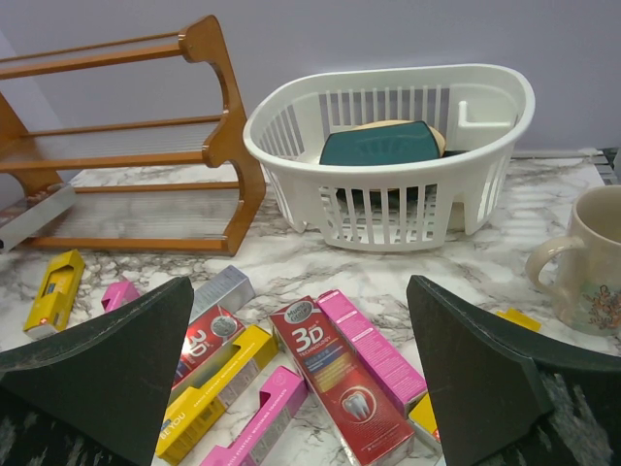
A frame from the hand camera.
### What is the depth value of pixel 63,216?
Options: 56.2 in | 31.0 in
31.0 in

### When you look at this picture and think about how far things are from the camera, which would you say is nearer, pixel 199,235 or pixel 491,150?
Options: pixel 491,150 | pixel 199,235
pixel 491,150

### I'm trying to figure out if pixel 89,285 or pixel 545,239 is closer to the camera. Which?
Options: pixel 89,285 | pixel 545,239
pixel 545,239

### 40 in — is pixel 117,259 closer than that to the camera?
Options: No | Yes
Yes

